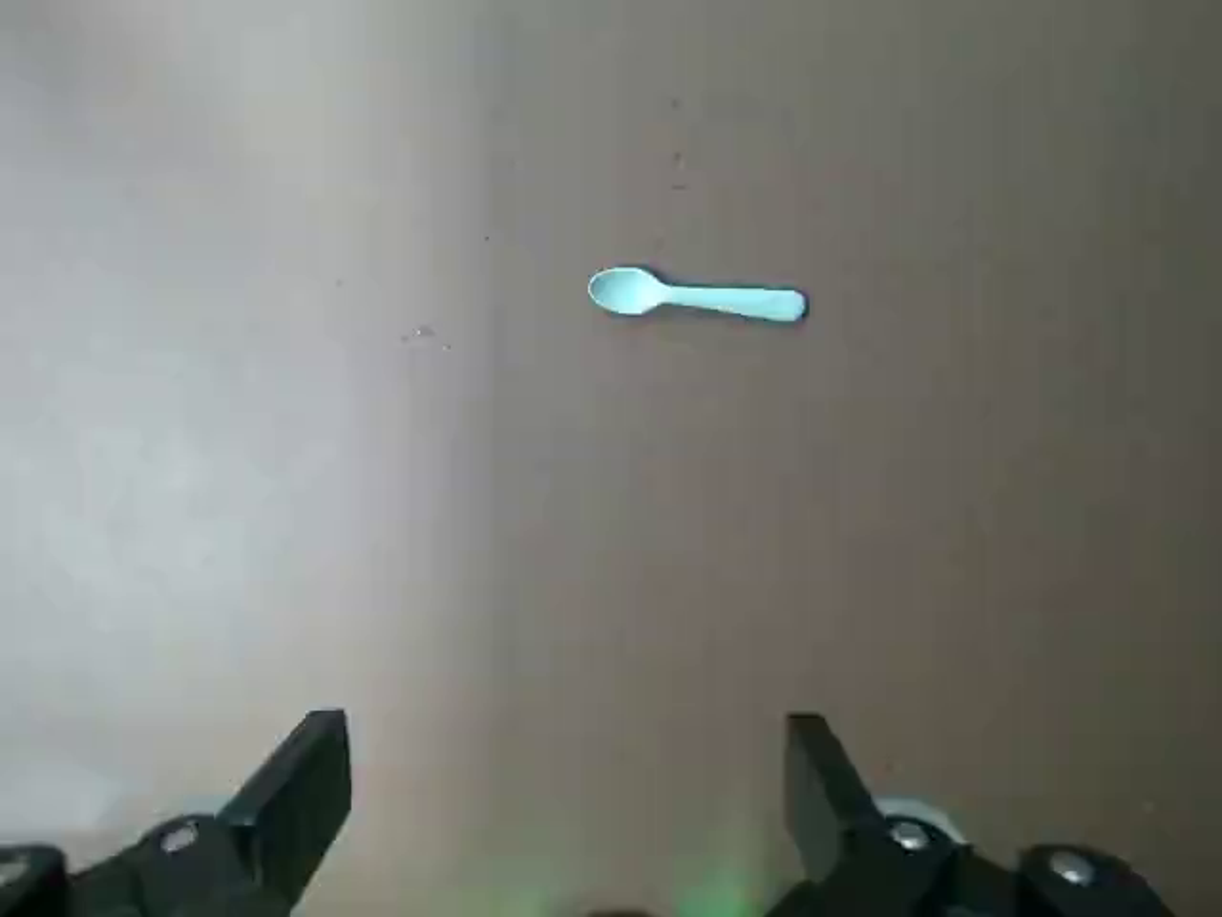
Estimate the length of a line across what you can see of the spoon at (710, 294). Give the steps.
Physical size ≈ 15.7 cm
Endpoints: (588, 289), (804, 299)
Size in pixels = √((804 - 588)² + (299 - 289)²) = 216 px
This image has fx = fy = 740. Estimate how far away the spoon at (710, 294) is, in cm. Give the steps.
Depth = focal length · physical size / size in pixels = 740 · 15.7 / 216 = 53.8 cm
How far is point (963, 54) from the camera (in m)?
0.506
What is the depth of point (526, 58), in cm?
51.2
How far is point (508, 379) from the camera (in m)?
0.556
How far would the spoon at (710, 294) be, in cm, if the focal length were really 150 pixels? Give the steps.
Depth = focal length · physical size / size in pixels = 150 · 15.7 / 216 = 10.9 cm
